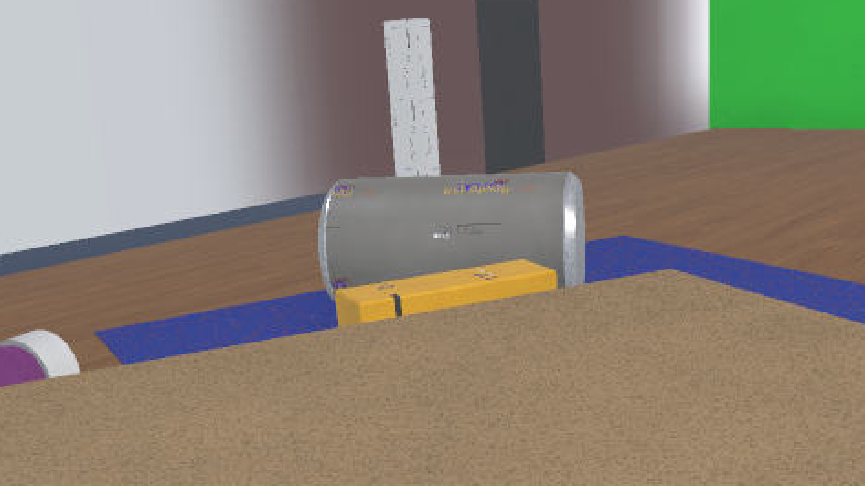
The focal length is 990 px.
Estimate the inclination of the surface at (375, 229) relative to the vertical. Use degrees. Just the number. 24
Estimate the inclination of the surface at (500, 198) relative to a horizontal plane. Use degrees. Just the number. 40
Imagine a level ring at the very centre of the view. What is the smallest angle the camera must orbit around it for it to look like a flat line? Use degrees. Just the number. 11
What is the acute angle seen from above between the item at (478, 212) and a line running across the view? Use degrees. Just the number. 13
